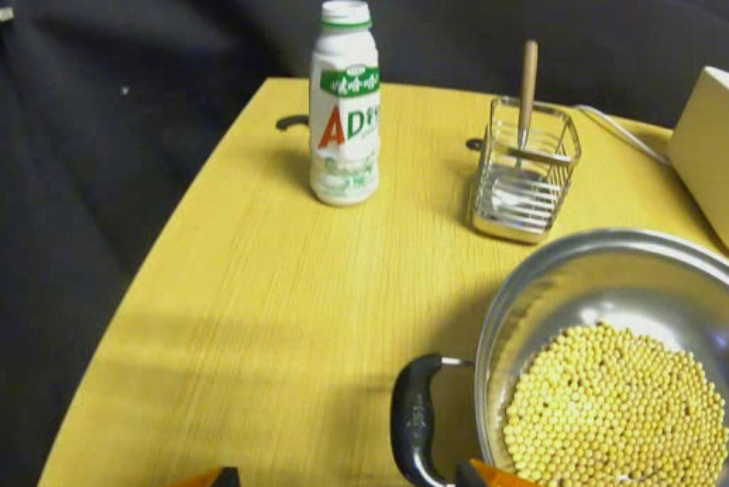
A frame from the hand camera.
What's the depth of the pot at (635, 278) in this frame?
29.4 centimeters.
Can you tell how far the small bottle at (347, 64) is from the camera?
30.6 centimeters.
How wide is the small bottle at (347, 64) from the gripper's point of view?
5.5 centimeters.
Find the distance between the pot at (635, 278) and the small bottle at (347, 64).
28.5 centimeters.
